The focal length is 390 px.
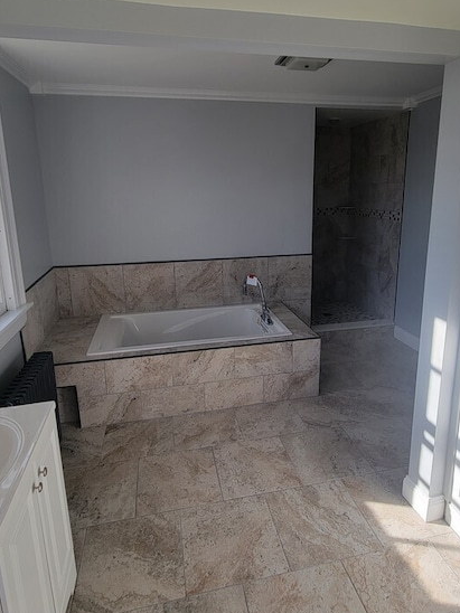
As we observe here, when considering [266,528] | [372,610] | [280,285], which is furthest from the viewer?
[280,285]

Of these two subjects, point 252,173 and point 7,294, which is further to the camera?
point 252,173

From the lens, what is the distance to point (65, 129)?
10.6 feet

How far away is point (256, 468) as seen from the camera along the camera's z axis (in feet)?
8.01

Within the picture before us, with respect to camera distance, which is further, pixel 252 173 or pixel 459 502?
pixel 252 173

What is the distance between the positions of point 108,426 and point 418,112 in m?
3.88

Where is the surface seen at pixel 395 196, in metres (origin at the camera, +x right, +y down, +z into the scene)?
(1.82, -1.22, 4.04)

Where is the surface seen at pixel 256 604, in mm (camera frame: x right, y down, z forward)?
(118, 1204, 1691)

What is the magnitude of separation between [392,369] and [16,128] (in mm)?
3625

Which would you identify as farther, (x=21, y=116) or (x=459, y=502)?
(x=21, y=116)

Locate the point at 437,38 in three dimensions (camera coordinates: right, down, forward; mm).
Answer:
(816, -1058, 1387)

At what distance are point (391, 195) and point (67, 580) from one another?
4183 mm

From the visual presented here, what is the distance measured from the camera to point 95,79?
299 centimetres

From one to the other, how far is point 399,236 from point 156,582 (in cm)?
368

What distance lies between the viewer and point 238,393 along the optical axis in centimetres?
307

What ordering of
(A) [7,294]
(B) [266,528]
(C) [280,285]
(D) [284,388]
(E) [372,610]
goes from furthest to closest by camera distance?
1. (C) [280,285]
2. (D) [284,388]
3. (A) [7,294]
4. (B) [266,528]
5. (E) [372,610]

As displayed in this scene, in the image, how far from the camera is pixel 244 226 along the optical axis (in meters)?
3.74

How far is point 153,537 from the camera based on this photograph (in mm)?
2022

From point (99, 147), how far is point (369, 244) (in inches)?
128

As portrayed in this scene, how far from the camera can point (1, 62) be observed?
2.41 metres

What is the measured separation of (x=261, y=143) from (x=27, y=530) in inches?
131

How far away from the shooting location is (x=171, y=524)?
2093 mm

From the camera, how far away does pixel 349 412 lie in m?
2.96
